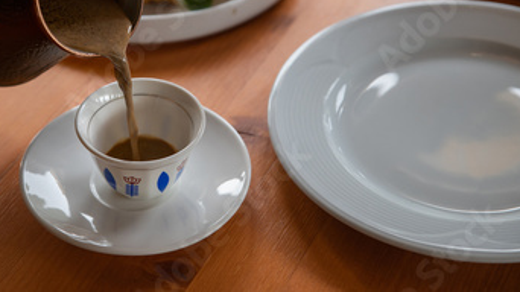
the white saucer near (120, 216) maximum length:
0.109 m.
depth to the white saucer near (120, 216):
0.582 m.
the white coffee cup near (152, 122) width across:
0.063 m.
the white coffee cup near (152, 122) z-depth:
0.612 m.
